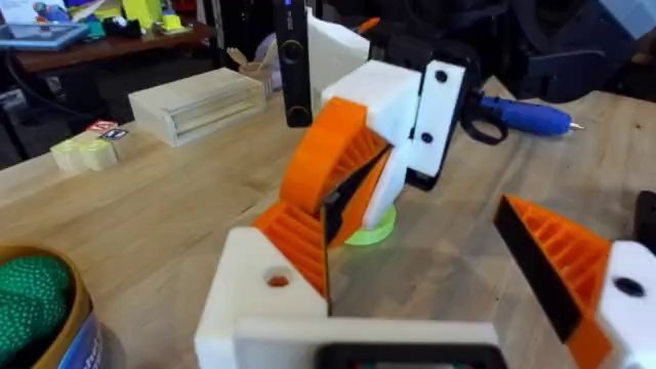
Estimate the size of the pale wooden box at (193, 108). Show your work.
Real size ≈ 21.6 cm
Opposite edges: (137, 124), (263, 89)
Apparent size = sqrt((263 - 137)^2 + (124 - 89)^2) = 131 px
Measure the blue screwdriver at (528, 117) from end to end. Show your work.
Real size ≈ 15.9 cm
Opposite edges: (494, 112), (583, 127)
Apparent size = sqrt((583 - 494)^2 + (127 - 112)^2) = 90 px
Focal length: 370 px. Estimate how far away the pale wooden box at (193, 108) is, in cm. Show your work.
Distance from the camera = focal length * real size / apparent size = 370 * 21.6 / 131 = 61.0 cm
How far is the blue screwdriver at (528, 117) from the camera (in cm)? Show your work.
Distance from the camera = focal length * real size / apparent size = 370 * 15.9 / 90 = 65.4 cm
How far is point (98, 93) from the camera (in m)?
1.483
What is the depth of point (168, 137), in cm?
56.8
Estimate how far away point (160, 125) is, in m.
0.567
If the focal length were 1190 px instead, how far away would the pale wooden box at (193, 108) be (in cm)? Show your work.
Distance from the camera = focal length * real size / apparent size = 1190 * 21.6 / 131 = 196.2 cm
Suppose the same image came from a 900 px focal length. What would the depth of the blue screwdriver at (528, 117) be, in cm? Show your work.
Distance from the camera = focal length * real size / apparent size = 900 * 15.9 / 90 = 159.0 cm
